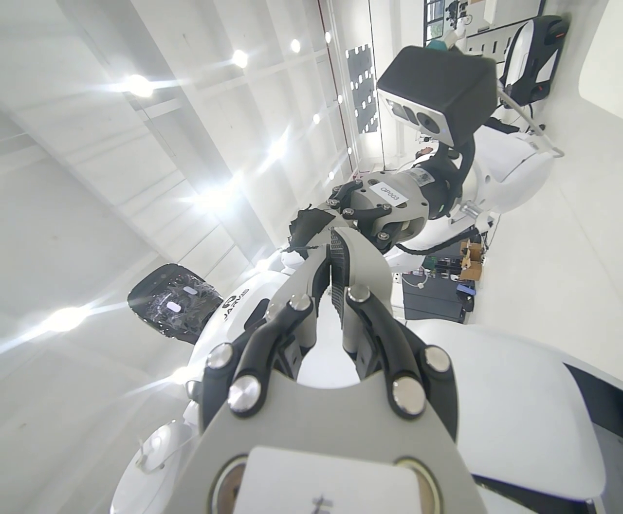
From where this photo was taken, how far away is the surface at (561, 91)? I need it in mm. 1833 mm
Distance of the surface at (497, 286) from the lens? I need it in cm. 314 cm
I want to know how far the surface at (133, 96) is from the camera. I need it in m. 2.95 m
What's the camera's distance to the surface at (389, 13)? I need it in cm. 506 cm
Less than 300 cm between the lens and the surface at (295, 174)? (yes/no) no
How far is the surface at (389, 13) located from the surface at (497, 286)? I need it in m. 6.34 m
